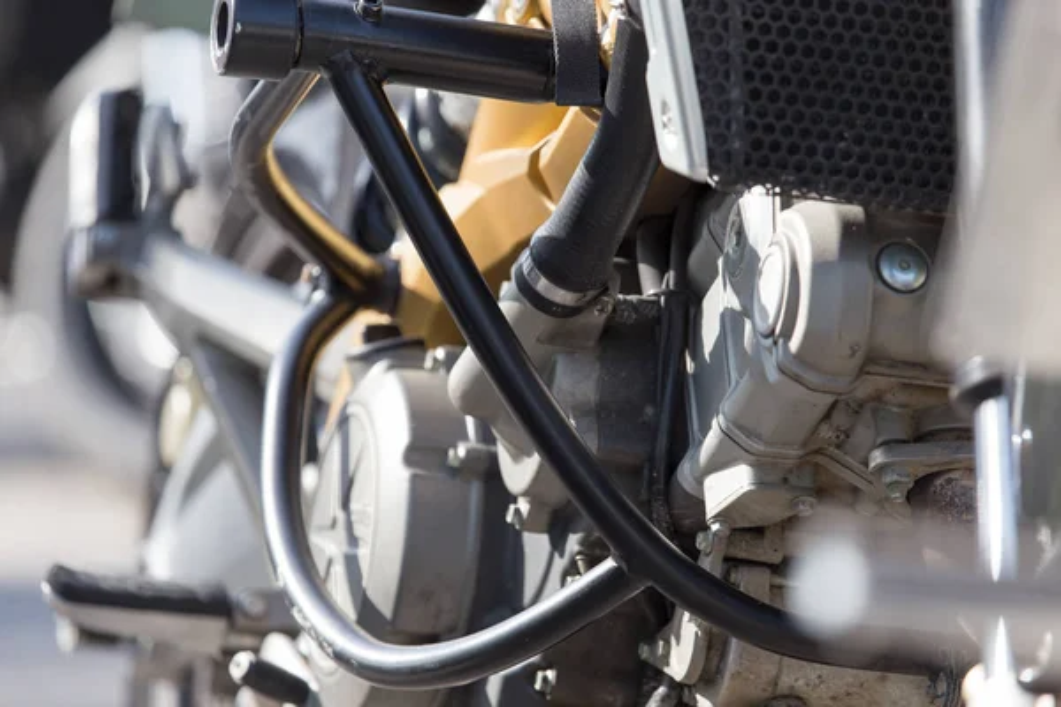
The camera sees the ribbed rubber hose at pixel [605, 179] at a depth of 1.6 m.
